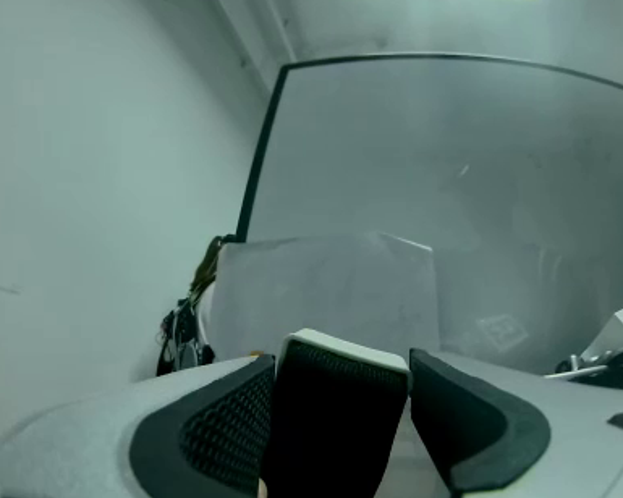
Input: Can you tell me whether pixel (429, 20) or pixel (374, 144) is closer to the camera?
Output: pixel (374, 144)
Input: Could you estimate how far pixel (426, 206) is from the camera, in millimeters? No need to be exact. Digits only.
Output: 300
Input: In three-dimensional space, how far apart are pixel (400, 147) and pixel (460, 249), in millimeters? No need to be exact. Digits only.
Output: 174
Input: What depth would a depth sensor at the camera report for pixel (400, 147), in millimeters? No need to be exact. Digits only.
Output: 334
